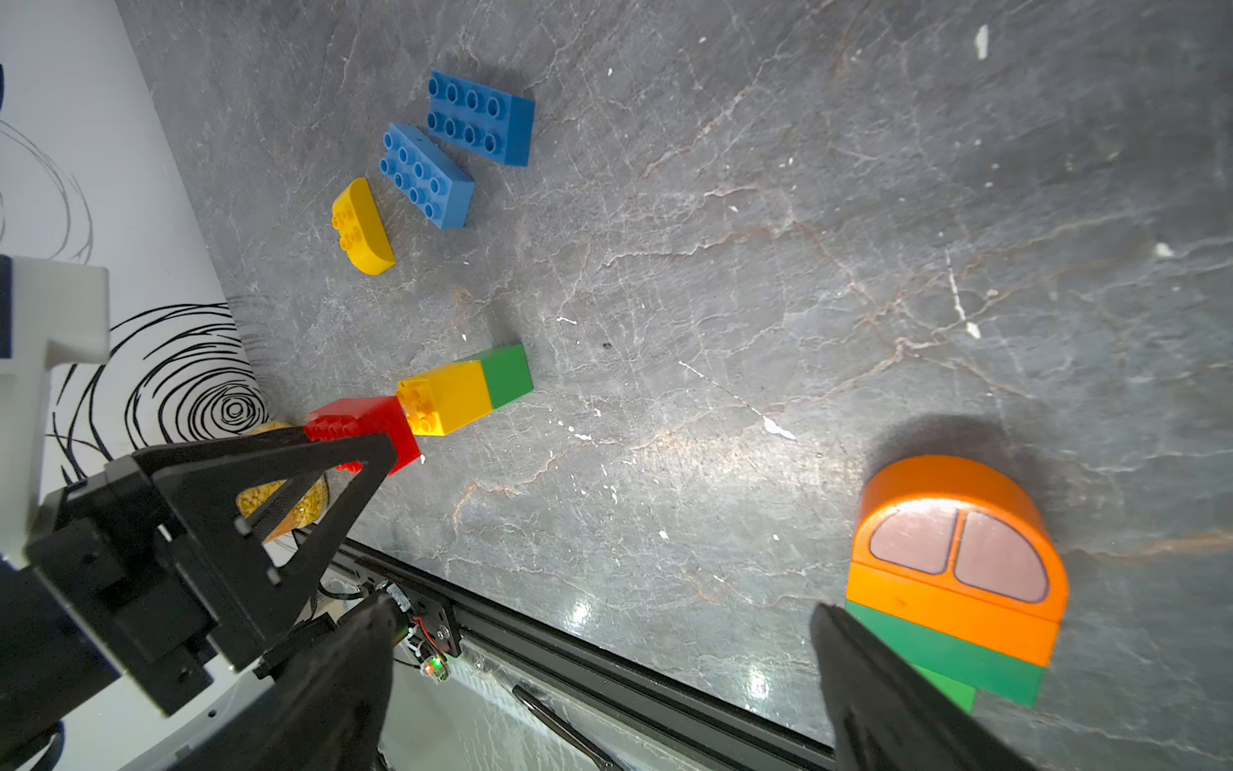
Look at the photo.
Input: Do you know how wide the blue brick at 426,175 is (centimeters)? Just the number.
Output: 3.5
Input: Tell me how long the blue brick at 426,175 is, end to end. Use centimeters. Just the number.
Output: 7.1
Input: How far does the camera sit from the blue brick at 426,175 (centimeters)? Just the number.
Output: 27.0
